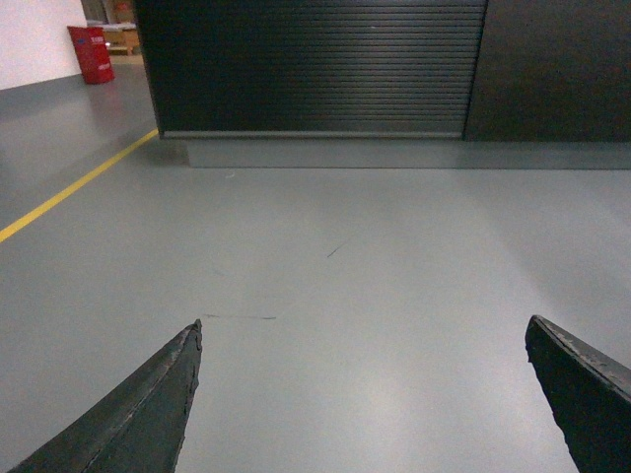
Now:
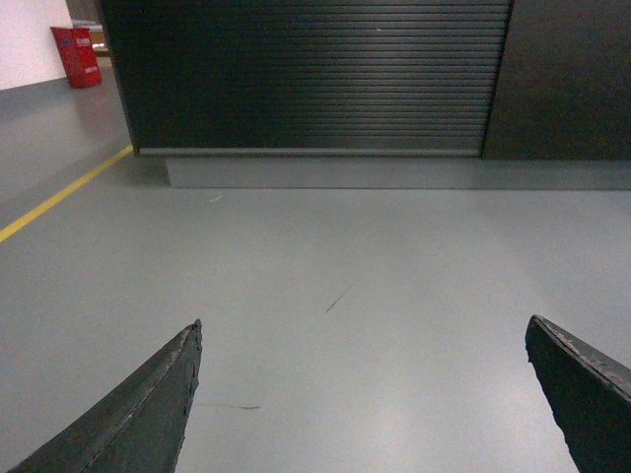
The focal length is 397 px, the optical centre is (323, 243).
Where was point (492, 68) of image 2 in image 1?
[471, 60]
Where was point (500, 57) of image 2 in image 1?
[478, 51]
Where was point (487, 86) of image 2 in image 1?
[467, 76]
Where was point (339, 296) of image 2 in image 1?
[338, 249]
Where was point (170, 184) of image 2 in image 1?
[189, 164]
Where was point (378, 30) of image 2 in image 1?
[371, 27]
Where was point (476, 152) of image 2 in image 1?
[458, 134]
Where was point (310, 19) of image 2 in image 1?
[313, 17]
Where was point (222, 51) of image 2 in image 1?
[236, 46]
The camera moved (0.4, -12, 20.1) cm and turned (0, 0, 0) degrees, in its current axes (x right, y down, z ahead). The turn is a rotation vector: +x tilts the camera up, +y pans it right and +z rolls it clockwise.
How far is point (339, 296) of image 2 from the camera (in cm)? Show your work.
Same point in image 1: (338, 249)
Lens distortion: small
Without the rotation = (338, 249) rotated by (0, 0, 0) degrees = (338, 249)
Shift in y = 249 - 296 = -47 px
Pixels from centre = 249 - 243 = 6 px
Depth = (focal length × move down - pixels from centre × move ahead) / shift = (397 × (-12) - 6 × 20.1) / (-47) = (-4764 - 120.6) / (-47) = -4884.6 / (-47) = 103.9 cm
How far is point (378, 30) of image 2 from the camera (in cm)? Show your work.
Same point in image 1: (371, 27)
Lens distortion: small
Without the rotation = (371, 27) rotated by (0, 0, 0) degrees = (371, 27)
Shift in x = 371 - 378 = -7 px, too small to triangulate
Depth by eye ≈ 125.9 cm
